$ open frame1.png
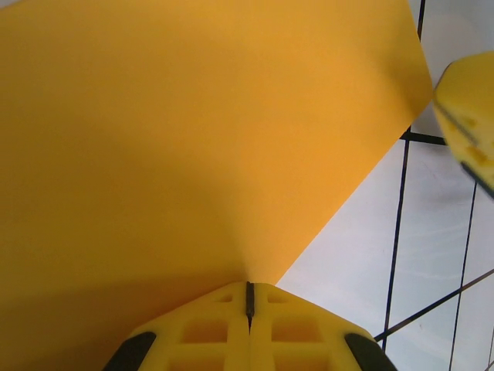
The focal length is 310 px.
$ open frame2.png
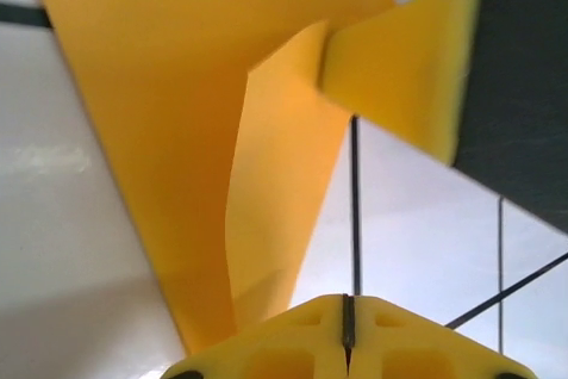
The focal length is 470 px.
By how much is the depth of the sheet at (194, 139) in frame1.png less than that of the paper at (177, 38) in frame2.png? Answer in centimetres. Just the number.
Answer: 2.5
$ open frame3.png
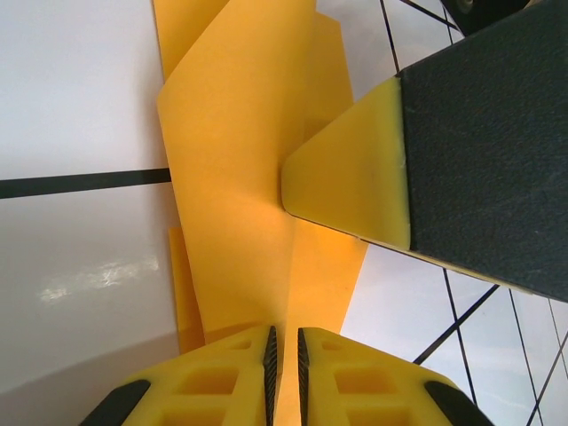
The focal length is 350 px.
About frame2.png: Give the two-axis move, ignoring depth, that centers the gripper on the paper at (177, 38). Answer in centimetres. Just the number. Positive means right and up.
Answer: [-3.7, 4.8]
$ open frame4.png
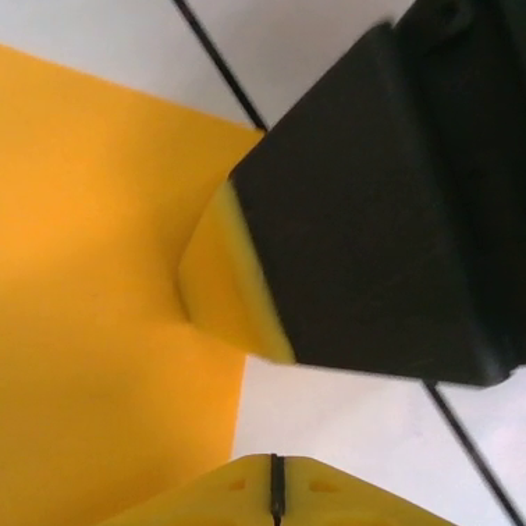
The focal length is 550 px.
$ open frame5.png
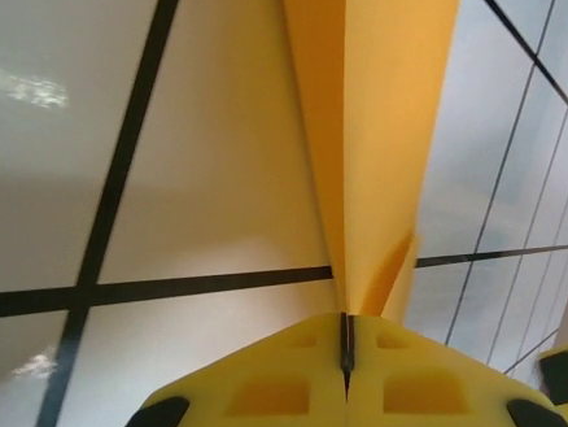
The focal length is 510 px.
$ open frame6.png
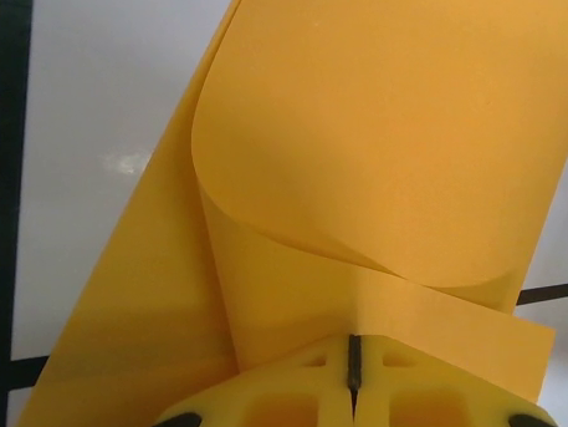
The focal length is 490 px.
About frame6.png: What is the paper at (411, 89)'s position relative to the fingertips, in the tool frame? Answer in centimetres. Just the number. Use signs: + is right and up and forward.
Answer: [1.1, 4.5, 2.6]
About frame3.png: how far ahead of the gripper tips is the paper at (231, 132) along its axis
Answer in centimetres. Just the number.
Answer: 3.8
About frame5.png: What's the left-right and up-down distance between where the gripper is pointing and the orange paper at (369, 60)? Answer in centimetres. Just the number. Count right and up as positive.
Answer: [0.5, 3.8]
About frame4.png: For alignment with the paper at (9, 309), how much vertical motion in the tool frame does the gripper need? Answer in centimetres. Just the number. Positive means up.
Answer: 1.6
